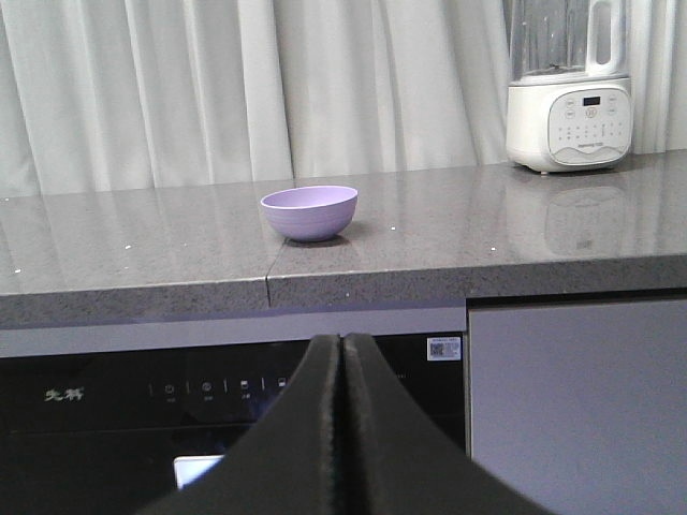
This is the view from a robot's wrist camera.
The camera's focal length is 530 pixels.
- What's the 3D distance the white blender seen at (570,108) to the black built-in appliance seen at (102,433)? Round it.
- 89 centimetres
